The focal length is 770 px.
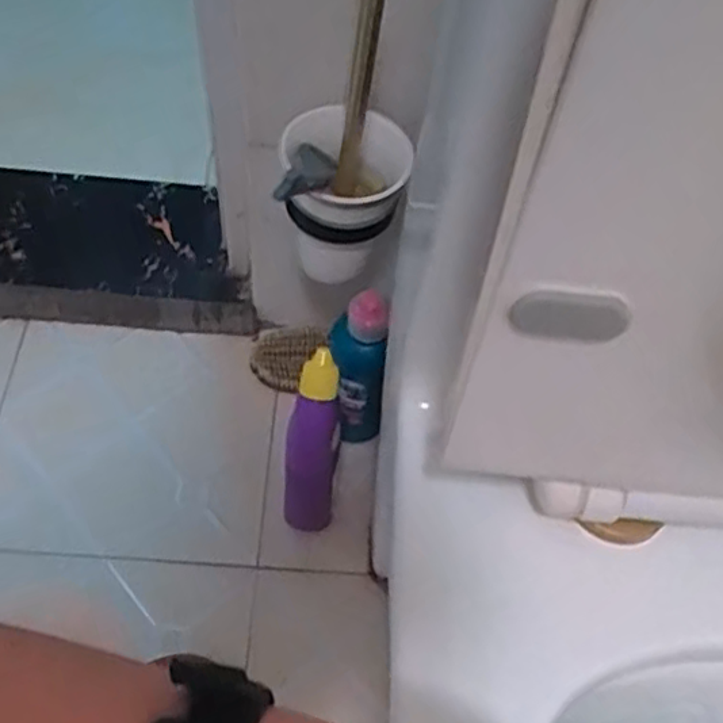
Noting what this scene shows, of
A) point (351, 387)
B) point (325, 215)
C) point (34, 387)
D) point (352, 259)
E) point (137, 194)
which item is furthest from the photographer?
point (137, 194)

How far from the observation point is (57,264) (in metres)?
0.867

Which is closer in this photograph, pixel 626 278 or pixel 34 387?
pixel 626 278

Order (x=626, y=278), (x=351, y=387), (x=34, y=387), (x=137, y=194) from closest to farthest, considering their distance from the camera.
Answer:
(x=626, y=278) → (x=351, y=387) → (x=34, y=387) → (x=137, y=194)

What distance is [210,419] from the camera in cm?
82.5

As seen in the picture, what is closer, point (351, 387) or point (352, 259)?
point (352, 259)

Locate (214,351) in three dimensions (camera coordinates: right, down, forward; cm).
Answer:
(-16.5, -1.1, 86.3)

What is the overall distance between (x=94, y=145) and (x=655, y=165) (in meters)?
0.946

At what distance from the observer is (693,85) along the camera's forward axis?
0.194 metres

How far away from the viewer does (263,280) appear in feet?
2.885

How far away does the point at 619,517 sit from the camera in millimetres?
376

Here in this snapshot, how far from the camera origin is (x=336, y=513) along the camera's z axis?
2.578ft

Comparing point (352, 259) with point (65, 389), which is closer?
point (352, 259)

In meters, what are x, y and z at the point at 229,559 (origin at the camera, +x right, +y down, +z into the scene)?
(-0.132, 0.199, 0.769)

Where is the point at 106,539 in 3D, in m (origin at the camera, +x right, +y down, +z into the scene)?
(-0.252, 0.176, 0.757)

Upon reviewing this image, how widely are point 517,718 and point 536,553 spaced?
78 millimetres

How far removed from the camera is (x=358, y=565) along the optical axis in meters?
0.769

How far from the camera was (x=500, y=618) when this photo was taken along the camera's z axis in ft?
1.210

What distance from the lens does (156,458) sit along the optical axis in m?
0.797

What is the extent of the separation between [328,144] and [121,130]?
48.2 cm

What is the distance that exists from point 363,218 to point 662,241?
396mm

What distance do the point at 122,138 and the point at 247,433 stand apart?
472 mm

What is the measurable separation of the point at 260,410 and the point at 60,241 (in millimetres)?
300
